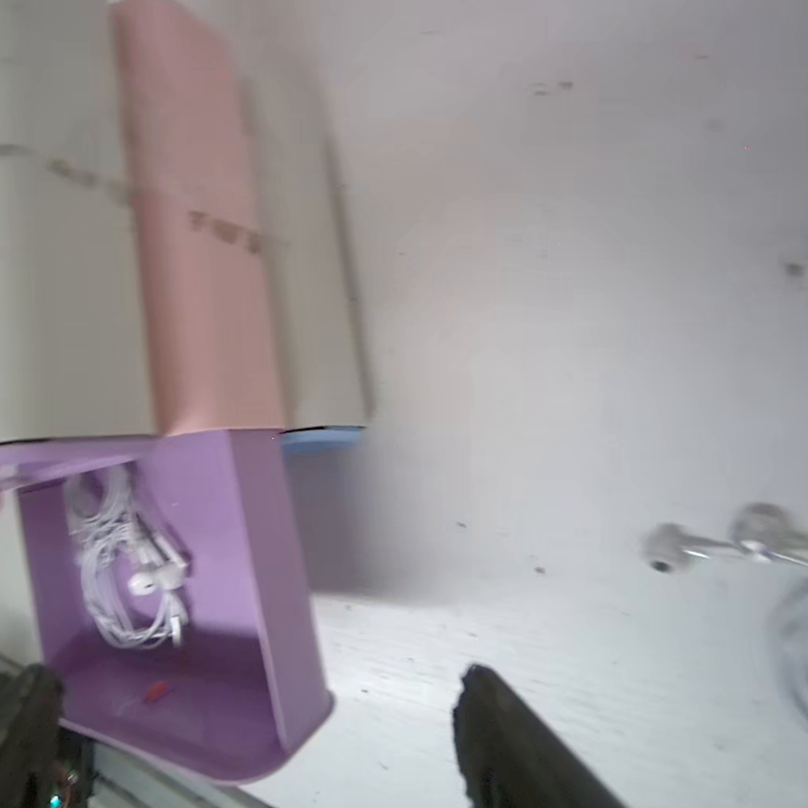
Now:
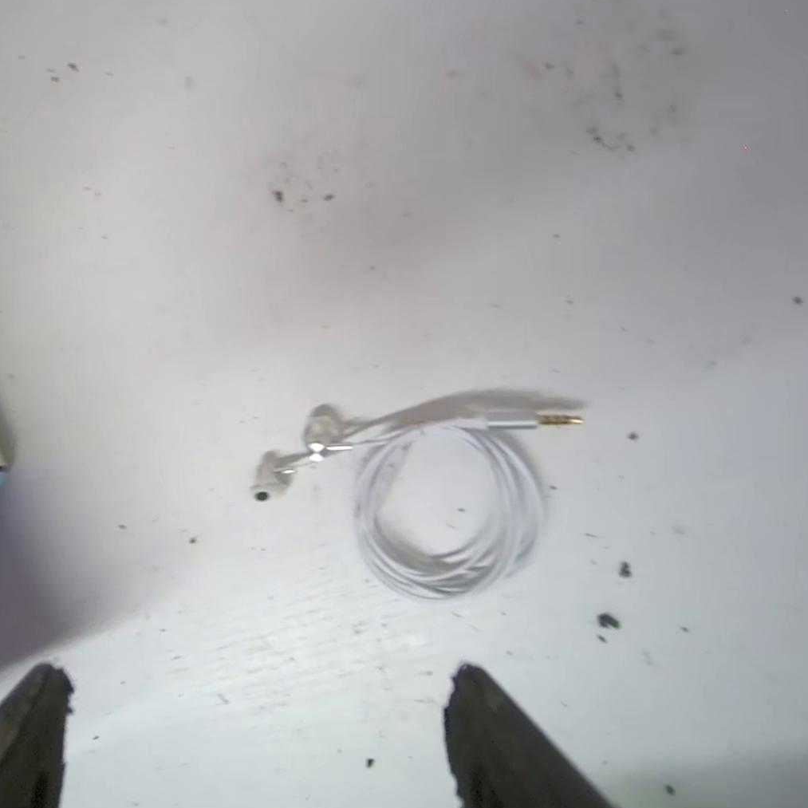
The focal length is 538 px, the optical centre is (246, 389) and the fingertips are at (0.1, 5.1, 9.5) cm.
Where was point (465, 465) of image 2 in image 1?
out of view
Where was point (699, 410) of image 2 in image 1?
out of view
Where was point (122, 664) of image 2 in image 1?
[415, 643]
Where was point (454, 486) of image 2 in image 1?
out of view
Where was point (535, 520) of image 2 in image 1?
out of view
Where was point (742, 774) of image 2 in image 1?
out of view
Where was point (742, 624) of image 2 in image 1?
out of view
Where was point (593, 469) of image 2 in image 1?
out of view
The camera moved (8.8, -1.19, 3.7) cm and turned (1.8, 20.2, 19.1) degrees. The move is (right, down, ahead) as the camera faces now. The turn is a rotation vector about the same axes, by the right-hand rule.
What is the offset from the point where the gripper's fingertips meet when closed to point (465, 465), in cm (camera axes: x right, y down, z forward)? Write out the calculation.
In image 1: out of view, so can't triangulate
Estimated depth ≈ 20.1 cm
Right of the camera = (x - centre x) * depth / focal length = (465 - 246) * 20.1 / 538 = 8.2 cm
Down from the camera = (y - centre y) * depth / focal length = (465 - 389) * 20.1 / 538 = 2.8 cm
From the fingertips = (right, down, depth) - fingertips = (8.2, 2.8, 20.1) - (0.1, 5.1, 9.5) = (8.1, -2.3, 10.6) cm
Is that point where the fingertips would close? no
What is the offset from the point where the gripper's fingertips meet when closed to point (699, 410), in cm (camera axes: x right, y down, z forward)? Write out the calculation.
In image 1: out of view, so can't triangulate
Estimated depth ≈ 17.3 cm
Right of the camera = (x - centre x) * depth / focal length = (699 - 246) * 17.3 / 538 = 14.6 cm
Down from the camera = (y - centre y) * depth / focal length = (410 - 389) * 17.3 / 538 = 0.7 cm
From the fingertips = (right, down, depth) - fingertips = (14.6, 0.7, 17.3) - (0.1, 5.1, 9.5) = (14.5, -4.4, 7.8) cm
Is that point where the fingertips would close? no
